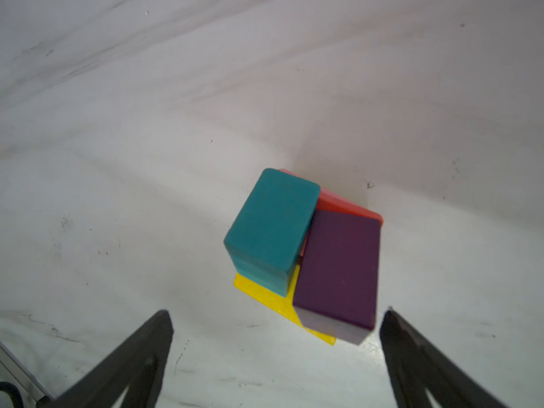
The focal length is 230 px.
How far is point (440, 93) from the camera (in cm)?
13.7
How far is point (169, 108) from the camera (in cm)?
20.9
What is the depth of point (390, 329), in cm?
8.9
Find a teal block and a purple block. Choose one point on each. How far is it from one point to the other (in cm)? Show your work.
Teal block: pixel (273, 230), depth ≈ 9.7 cm
Purple block: pixel (339, 272), depth ≈ 9.1 cm
Gap in the image plane ≈ 3.1 cm
Depth gap = 9.7 − 9.1 = 0.6 cm
Total distance = √(gap in the image plane² + depth gap²) = √(3.1² + 0.6²) = 3.2 cm
